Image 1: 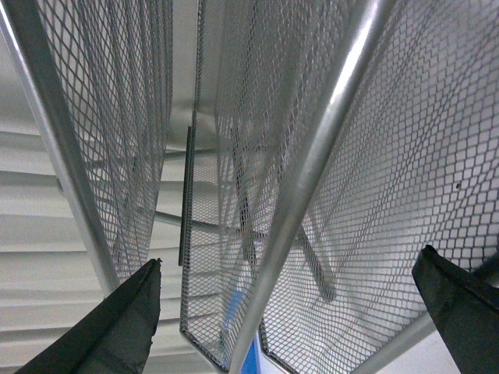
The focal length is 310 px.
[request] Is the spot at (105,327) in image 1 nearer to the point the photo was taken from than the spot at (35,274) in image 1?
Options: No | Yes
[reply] Yes
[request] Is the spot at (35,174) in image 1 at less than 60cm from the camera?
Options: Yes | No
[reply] Yes
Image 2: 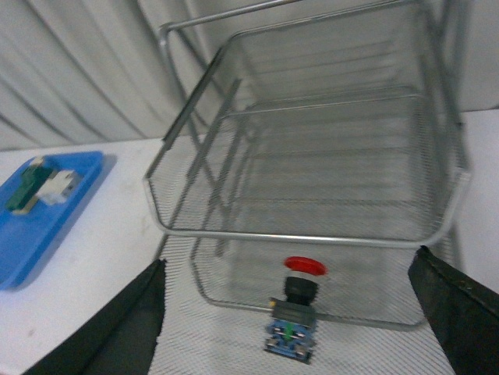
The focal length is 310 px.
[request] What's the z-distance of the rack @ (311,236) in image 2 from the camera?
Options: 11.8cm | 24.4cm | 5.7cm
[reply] 24.4cm
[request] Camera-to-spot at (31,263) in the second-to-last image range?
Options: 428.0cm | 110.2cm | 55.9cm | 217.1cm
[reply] 55.9cm
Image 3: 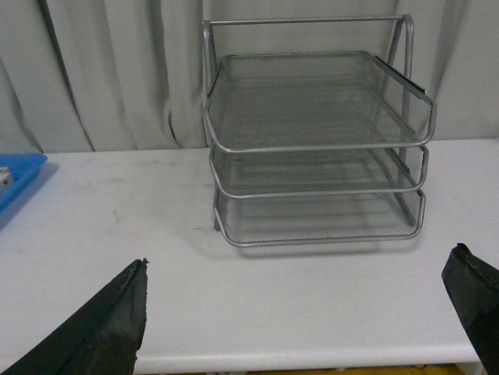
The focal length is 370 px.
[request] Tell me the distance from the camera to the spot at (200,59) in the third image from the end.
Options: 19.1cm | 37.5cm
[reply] 37.5cm
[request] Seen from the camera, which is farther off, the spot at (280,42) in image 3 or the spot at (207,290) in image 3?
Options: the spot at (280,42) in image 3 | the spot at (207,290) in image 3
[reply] the spot at (280,42) in image 3
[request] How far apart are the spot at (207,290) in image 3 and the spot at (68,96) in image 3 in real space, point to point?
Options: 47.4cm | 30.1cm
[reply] 47.4cm
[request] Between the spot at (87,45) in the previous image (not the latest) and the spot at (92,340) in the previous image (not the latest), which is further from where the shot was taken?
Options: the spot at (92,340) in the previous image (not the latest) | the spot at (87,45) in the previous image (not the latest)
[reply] the spot at (87,45) in the previous image (not the latest)
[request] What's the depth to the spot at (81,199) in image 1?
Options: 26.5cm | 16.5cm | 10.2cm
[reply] 10.2cm
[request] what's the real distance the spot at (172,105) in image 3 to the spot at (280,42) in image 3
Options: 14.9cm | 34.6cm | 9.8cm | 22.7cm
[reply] 22.7cm
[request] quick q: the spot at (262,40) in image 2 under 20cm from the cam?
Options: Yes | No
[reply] No
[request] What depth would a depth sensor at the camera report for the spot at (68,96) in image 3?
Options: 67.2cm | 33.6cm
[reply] 67.2cm
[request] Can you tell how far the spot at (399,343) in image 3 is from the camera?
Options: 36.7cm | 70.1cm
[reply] 36.7cm
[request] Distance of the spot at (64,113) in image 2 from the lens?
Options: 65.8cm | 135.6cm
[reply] 65.8cm
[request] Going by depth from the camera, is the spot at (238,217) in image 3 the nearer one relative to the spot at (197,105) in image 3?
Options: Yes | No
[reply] Yes
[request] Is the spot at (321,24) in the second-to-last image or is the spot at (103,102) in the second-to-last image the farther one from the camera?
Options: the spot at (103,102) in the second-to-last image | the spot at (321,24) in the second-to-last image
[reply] the spot at (103,102) in the second-to-last image
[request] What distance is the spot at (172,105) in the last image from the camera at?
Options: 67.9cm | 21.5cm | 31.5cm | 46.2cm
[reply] 67.9cm
